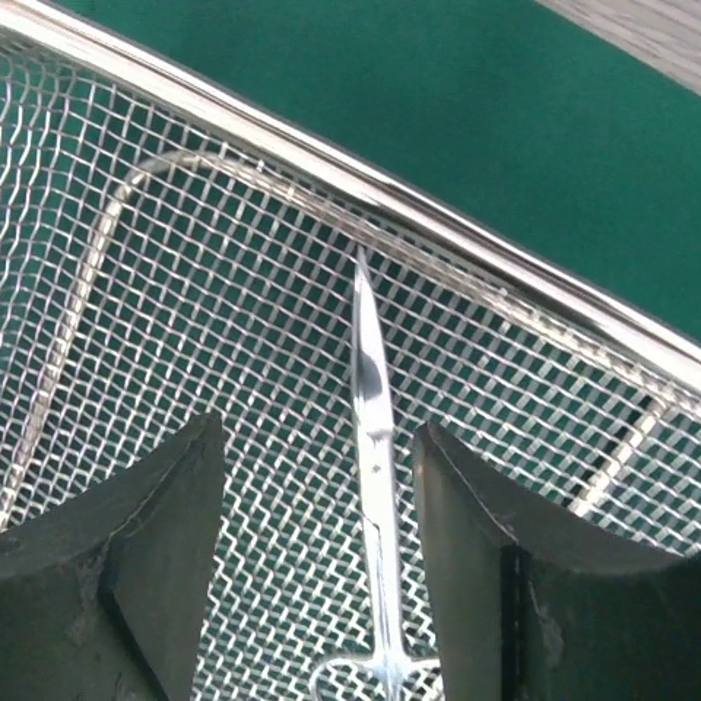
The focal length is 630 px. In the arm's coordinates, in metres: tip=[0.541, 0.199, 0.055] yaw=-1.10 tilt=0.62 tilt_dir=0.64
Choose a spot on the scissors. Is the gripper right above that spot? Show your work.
Scissors: at (389, 663)
Spot straight below the gripper: (329, 394)
Gap right in the picture: about 0.019 m
Gap up in the picture: about -0.090 m
Picture right, in the arm's axes = (cos(yaw), sin(yaw)) = (cos(-1.10), sin(-1.10)) = (0.454, -0.891)
Picture up, in the arm's axes = (-sin(yaw), cos(yaw)) = (0.891, 0.454)
Move = gap right * picture right + gap up * picture up = 0.019 * (0.454, -0.891) + (-0.090) * (0.891, 0.454) = (-0.072, -0.058) m
New position = tip + move = (0.541, 0.199) + (-0.072, -0.058) = (0.469, 0.141) m
Distance to move = sqrt((-0.072)^2 + (-0.058)^2) = 0.092 m
Lined up (within 0.02 m)? 0.092 >= 0.02, so no
